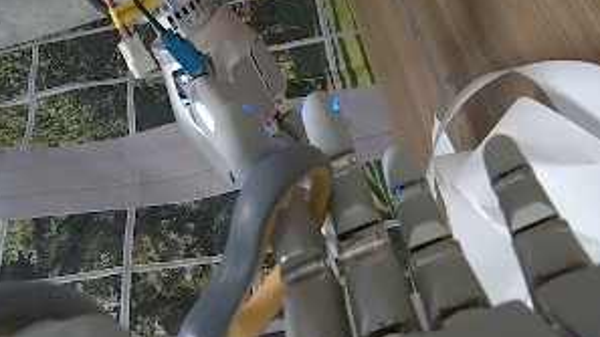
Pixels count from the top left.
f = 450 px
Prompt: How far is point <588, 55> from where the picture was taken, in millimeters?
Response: 275

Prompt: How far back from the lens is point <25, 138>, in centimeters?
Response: 89.3

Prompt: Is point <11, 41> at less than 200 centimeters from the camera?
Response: yes

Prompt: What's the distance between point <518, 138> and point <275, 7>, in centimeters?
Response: 78.6

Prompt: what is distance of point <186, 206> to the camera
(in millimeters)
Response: 798

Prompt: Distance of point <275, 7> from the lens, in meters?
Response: 0.993

